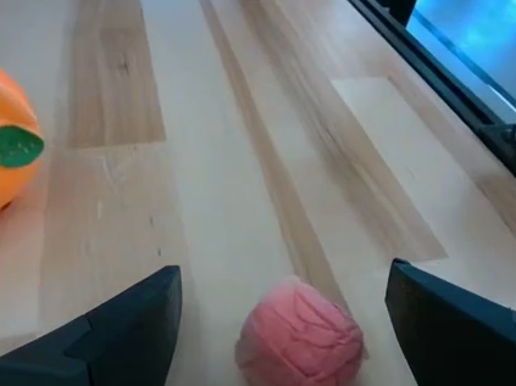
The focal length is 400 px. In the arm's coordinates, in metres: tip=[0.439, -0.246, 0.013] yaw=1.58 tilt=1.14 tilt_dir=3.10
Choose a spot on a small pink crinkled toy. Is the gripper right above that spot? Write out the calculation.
Small pink crinkled toy: at (299, 346)
Spot straight below the gripper: (281, 281)
Error right in the picture ≈ 0.002 m
Error up in the picture ≈ -0.023 m
Picture right, in the arm's axes = (cos(yaw), sin(yaw)) = (cos(1.58), sin(1.58)) = (-0.009, 1.000)
Picture up, in the arm's axes = (-sin(yaw), cos(yaw)) = (-1.000, -0.009)
Move = error right × picture right + error up × picture up = 0.002 × (-0.009, 1.000) + (-0.023) × (-1.000, -0.009) = (0.023, 0.002) m
Target = tip + move = (0.439, -0.246) + (0.023, 0.002) = (0.462, -0.244) m
Distance to move = √(0.023² + 0.002²) = 0.023 m
Lined up (within 0.02 m)? 0.023 ≥ 0.02, so no
